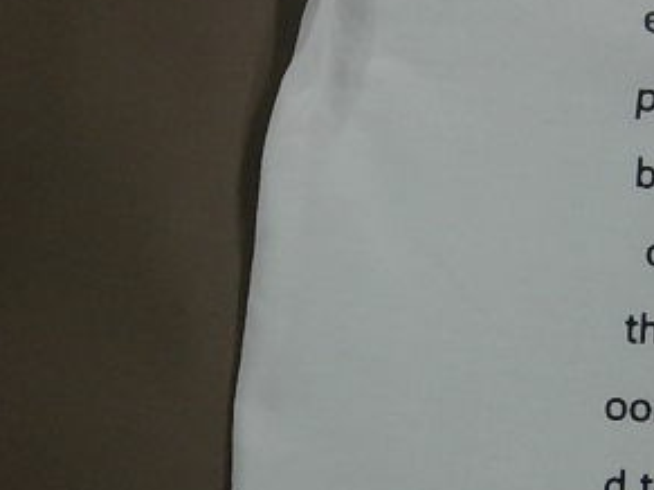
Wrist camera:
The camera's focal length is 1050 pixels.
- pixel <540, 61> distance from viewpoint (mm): 296
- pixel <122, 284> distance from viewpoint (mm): 274
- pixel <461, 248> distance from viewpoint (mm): 290
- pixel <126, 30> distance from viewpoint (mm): 278
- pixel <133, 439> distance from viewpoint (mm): 273
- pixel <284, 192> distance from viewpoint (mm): 281
